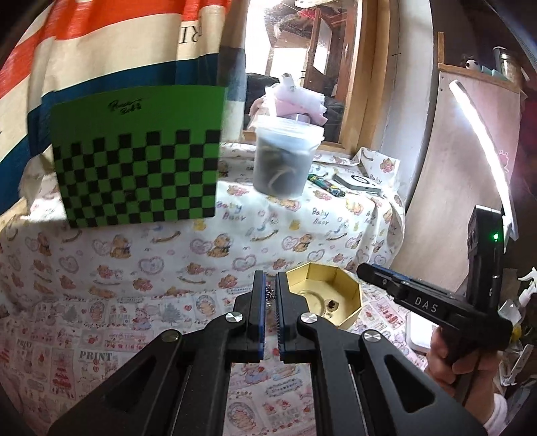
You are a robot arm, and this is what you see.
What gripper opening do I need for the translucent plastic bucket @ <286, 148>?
About 7.7 centimeters.
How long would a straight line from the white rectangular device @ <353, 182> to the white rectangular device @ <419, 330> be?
About 31.0 centimeters.
